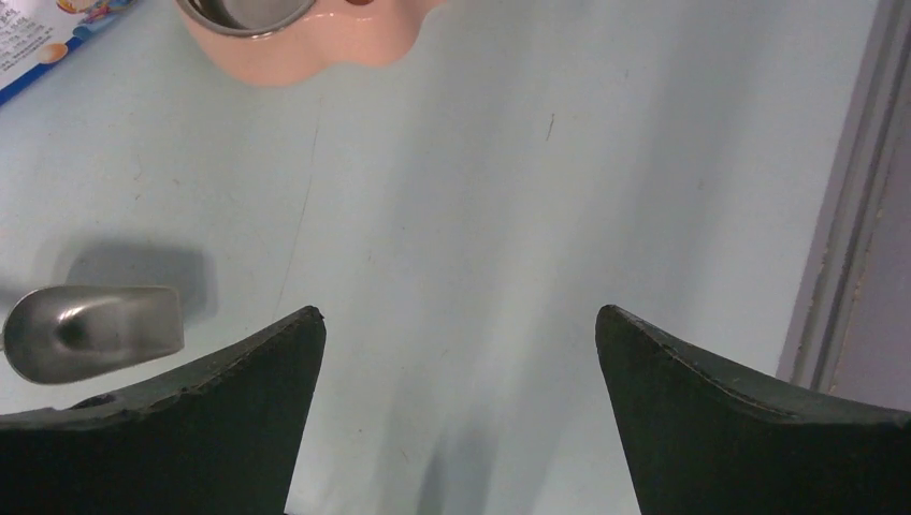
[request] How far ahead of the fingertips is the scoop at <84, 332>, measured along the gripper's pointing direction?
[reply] 12.2 centimetres.
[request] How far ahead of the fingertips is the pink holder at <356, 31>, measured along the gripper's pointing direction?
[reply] 30.0 centimetres.
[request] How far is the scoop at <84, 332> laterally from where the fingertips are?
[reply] Left 32.5 centimetres.
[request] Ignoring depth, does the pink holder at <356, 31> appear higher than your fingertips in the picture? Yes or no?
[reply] Yes.
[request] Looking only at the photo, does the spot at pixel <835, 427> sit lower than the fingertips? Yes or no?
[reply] Yes.
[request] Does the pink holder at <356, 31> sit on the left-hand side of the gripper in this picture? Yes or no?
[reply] Yes.
